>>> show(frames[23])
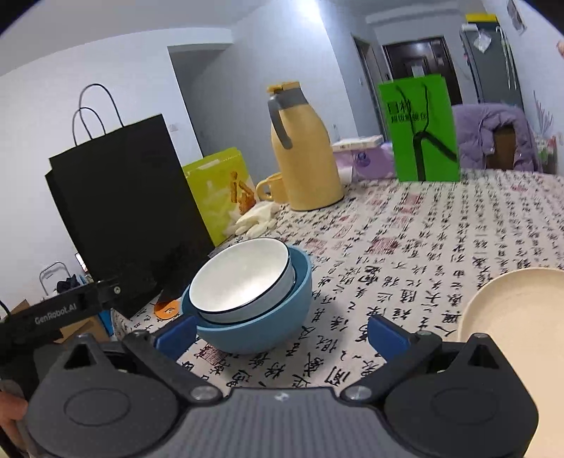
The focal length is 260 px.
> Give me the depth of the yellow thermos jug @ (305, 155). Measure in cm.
57.2 centimeters
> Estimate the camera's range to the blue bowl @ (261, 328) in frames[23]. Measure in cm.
22.1 centimeters
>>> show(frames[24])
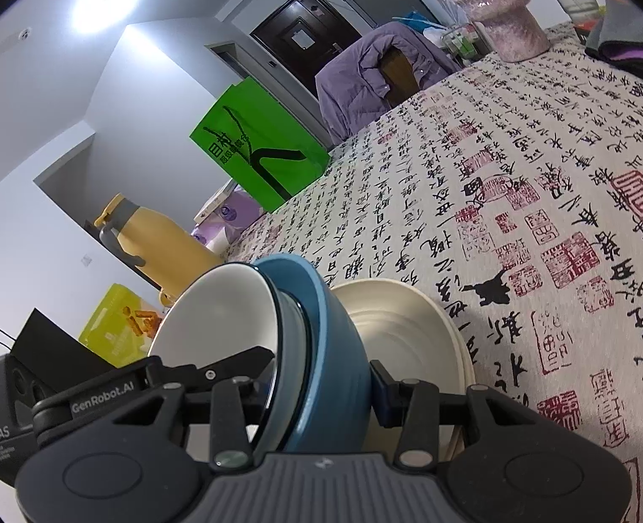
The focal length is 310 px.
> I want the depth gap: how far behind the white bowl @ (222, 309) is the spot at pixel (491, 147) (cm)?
11.2 centimeters
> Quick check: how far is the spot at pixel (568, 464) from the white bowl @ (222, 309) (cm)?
18.4 centimeters
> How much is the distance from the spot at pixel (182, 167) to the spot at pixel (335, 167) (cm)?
305.4 centimeters
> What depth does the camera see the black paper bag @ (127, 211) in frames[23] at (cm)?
42.3 centimeters
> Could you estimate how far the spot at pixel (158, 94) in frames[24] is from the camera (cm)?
256.5 centimeters
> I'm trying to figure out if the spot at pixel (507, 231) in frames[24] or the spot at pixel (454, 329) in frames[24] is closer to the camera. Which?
the spot at pixel (454, 329) in frames[24]
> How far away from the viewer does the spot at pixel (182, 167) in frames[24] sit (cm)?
312.2 centimeters
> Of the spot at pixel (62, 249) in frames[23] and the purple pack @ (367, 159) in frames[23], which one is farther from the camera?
the spot at pixel (62, 249) in frames[23]
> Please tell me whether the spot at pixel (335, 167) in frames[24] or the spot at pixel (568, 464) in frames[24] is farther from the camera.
the spot at pixel (335, 167) in frames[24]
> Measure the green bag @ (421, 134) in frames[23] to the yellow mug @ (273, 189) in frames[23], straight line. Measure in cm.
44.8 centimeters
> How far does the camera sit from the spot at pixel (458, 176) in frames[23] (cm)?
53.3 centimeters
